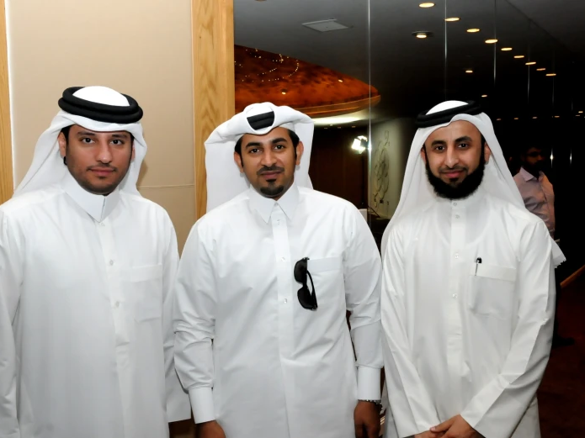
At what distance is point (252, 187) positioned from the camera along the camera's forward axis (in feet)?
7.26

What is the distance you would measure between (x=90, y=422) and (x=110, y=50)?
137 centimetres

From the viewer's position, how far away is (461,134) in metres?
2.21

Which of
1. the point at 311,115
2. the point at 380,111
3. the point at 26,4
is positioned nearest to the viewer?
the point at 26,4

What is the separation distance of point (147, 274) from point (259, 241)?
405 millimetres

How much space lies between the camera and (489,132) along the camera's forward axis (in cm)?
224

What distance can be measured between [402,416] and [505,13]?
4531mm

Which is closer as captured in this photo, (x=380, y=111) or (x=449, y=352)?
(x=449, y=352)

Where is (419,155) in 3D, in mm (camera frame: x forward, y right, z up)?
(2396, 505, 254)

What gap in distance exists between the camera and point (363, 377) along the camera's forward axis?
2180 mm

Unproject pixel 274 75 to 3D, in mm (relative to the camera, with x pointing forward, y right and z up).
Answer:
(3114, -92, 748)

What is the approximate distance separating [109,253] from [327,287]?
0.74m

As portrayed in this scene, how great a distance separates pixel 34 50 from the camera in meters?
2.05

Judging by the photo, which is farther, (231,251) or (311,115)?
(311,115)

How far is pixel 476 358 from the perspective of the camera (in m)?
2.08

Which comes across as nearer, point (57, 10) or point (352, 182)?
point (57, 10)

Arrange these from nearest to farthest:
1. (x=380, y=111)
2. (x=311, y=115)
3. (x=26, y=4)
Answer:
(x=26, y=4)
(x=311, y=115)
(x=380, y=111)

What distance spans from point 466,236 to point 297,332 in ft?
2.32

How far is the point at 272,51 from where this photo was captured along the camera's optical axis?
3.17 meters

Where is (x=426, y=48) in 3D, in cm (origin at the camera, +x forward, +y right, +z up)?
(455, 101, 129)

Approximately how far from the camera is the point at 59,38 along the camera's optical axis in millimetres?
2138

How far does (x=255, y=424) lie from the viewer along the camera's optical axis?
207 cm

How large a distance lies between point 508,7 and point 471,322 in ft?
14.1
